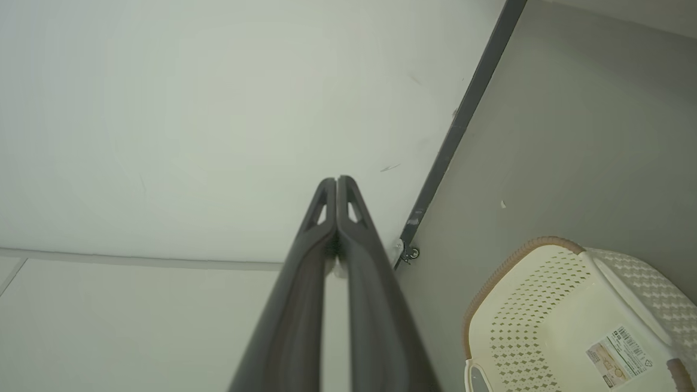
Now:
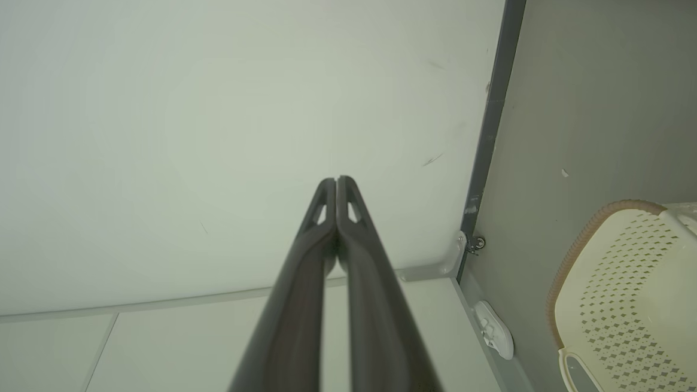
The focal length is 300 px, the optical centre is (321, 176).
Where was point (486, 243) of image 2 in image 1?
[420, 255]
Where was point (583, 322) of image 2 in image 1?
[492, 338]
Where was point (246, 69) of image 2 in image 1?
[230, 30]
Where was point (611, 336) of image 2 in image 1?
[512, 355]
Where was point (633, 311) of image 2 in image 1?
[535, 336]
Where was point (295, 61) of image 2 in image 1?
[284, 36]
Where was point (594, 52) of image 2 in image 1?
[555, 103]
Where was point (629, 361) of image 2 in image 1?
[522, 379]
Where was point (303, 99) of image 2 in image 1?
[282, 77]
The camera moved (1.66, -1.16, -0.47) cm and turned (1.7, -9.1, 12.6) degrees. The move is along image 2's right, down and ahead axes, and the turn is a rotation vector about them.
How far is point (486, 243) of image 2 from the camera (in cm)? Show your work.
Match in image 1: (420, 255)
Lens distortion: small
Corrected for the turn = (420, 255) rotated by (-1.7, 9.1, -12.6) degrees = (495, 240)
Disparity in x = 495 - 486 = 9 px, too small to triangulate
Depth ≈ 79.6 cm
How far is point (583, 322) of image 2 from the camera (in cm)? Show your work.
Match in image 1: (492, 338)
Lens distortion: too large to triangulate
Depth ≈ 42.2 cm
